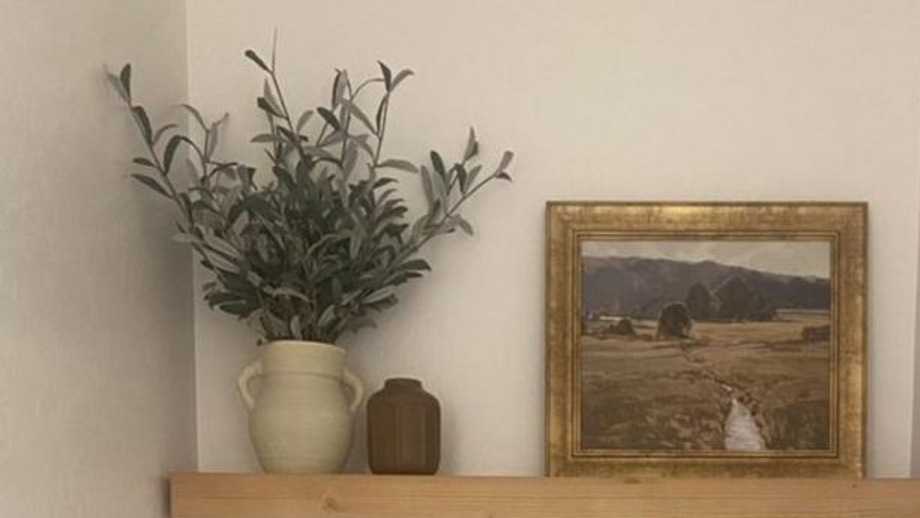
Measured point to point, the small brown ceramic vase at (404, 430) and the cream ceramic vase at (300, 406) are 0.1 m apart.
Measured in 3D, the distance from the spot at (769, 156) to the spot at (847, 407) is 0.3 m.
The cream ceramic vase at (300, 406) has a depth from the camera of 1.8 m.
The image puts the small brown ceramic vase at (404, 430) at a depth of 1.9 m.
